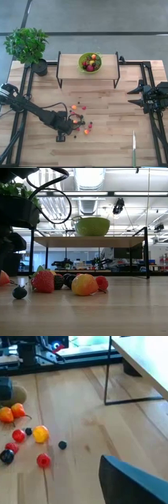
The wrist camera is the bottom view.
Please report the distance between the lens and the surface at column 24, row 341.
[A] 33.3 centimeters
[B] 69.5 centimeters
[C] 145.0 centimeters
[B] 69.5 centimeters
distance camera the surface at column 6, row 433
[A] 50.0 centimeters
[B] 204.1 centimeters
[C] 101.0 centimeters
[A] 50.0 centimeters
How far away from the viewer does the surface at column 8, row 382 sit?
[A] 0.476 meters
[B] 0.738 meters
[A] 0.476 meters
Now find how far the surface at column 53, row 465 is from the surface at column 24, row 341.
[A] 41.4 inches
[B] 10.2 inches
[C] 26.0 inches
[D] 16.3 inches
[D] 16.3 inches
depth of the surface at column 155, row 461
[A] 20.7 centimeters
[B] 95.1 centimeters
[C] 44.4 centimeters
[C] 44.4 centimeters
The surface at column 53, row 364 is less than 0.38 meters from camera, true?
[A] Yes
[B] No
[B] No
